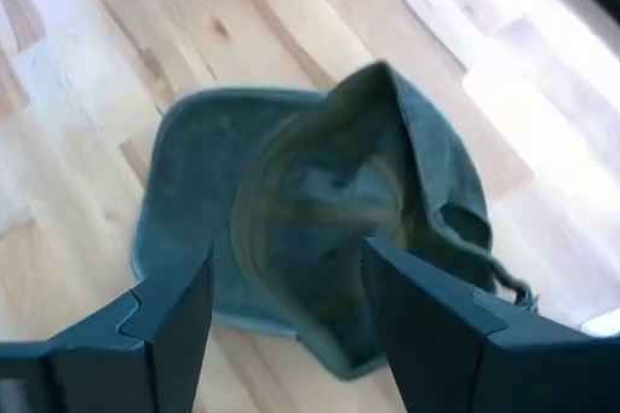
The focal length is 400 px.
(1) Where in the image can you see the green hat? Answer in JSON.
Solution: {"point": [345, 207]}
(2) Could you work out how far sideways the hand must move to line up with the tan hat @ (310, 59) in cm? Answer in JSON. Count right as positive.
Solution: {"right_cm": null}
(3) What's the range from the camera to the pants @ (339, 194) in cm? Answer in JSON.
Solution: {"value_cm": null}
